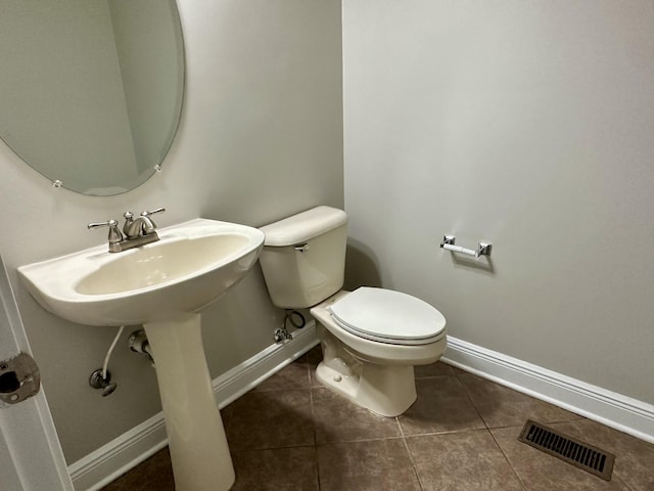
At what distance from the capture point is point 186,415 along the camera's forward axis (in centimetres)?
116

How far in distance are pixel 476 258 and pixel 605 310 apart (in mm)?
472

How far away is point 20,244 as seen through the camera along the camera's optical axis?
1.02 metres

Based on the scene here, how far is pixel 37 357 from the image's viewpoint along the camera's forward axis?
3.66 ft

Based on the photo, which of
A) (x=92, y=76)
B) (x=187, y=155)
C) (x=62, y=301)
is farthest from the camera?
(x=187, y=155)

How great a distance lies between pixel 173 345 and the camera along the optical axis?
1091 mm

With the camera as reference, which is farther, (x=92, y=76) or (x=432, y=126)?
(x=432, y=126)

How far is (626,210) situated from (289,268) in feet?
3.87

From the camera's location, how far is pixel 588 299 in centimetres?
141

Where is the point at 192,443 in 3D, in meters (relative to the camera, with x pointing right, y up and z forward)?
(-0.41, -0.60, 1.18)

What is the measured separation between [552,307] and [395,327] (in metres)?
0.63

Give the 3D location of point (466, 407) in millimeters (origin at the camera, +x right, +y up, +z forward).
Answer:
(565, -656, 1586)

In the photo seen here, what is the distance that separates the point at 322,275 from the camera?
167 centimetres

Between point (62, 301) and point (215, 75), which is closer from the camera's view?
point (62, 301)

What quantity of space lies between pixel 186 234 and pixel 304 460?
879 millimetres

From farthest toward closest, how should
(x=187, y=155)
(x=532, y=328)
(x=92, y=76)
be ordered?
1. (x=532, y=328)
2. (x=187, y=155)
3. (x=92, y=76)

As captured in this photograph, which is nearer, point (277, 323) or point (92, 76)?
point (92, 76)

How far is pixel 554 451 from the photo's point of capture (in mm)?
1366

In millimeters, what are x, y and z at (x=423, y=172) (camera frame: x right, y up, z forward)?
(415, 314, 1685)

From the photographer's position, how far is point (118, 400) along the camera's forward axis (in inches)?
51.4

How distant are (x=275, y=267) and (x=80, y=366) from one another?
0.72 m

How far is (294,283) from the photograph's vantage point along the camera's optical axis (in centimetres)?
160

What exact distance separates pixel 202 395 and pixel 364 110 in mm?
1348
